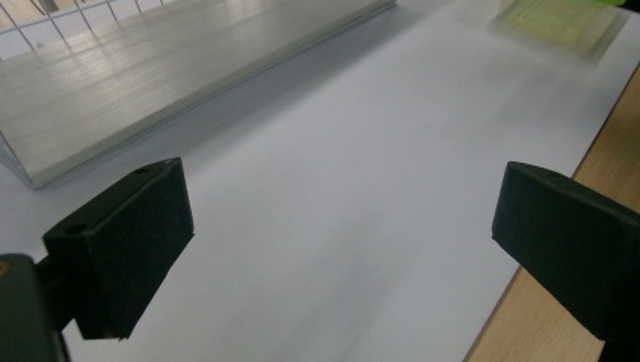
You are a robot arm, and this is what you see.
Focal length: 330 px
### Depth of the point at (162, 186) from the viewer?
8 cm.

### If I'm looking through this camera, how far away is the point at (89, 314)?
6 cm.

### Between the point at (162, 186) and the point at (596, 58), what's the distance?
42 cm.

